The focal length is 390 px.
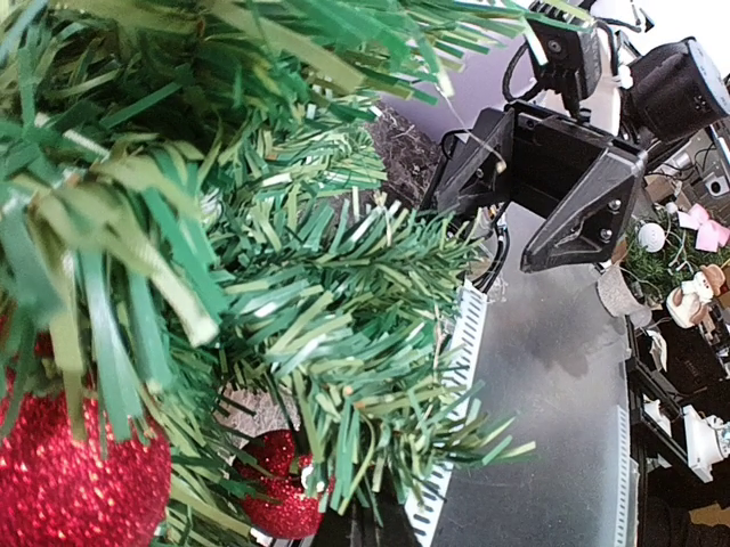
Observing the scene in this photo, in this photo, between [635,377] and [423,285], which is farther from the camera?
[635,377]

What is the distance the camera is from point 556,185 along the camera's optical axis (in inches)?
8.60

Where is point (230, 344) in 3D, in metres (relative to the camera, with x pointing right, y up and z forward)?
(-0.029, -0.016, 0.087)

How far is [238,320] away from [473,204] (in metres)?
0.178

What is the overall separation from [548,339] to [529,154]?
36.1cm

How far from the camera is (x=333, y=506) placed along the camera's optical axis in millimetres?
69

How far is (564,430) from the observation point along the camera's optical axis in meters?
0.422

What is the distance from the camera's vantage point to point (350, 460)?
0.075m

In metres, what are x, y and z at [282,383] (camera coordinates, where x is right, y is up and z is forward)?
(-0.016, -0.024, 0.085)

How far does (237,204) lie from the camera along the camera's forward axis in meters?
0.095

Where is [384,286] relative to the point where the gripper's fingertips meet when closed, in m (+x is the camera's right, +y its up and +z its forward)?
(0.007, 0.050, 0.029)

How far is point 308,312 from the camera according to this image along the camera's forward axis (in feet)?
0.301

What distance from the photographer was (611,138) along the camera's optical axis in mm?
184

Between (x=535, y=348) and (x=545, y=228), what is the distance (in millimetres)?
352

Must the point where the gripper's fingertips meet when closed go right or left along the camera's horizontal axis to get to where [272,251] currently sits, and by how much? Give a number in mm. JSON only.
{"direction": "left", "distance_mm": 24}

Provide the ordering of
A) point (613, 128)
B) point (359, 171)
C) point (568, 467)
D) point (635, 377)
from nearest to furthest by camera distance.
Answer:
point (359, 171) → point (613, 128) → point (568, 467) → point (635, 377)

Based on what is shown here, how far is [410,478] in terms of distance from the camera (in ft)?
0.253

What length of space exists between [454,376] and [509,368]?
9.7cm

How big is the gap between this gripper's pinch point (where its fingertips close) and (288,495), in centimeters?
5.4

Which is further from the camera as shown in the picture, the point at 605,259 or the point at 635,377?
the point at 635,377

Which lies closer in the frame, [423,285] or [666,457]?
[423,285]

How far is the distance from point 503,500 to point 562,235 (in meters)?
0.290

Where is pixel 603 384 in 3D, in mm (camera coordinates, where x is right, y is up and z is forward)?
(400, -176, 526)

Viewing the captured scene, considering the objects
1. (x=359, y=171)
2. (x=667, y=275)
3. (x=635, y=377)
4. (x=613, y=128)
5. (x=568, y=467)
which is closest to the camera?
(x=359, y=171)

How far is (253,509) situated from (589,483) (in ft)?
1.546

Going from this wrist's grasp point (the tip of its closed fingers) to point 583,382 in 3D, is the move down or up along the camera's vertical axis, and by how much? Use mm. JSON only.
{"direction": "down", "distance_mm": 104}

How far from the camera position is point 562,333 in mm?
528
